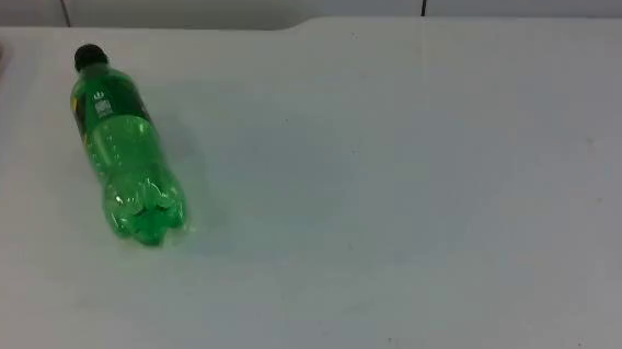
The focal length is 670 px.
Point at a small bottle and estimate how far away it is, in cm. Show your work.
Position in the image: (124, 152)
Opposite edges: (89, 159), (155, 130)
Size in pixels = sqrt((155 - 89)**2 + (159 - 130)**2) = 72 px
True size ~ 5.8 cm
Depth = focal length * true size / size in pixels = 670 * 5.8 / 72 = 54.0 cm
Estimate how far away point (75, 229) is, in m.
0.544
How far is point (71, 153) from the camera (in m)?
0.604
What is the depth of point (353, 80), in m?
0.660
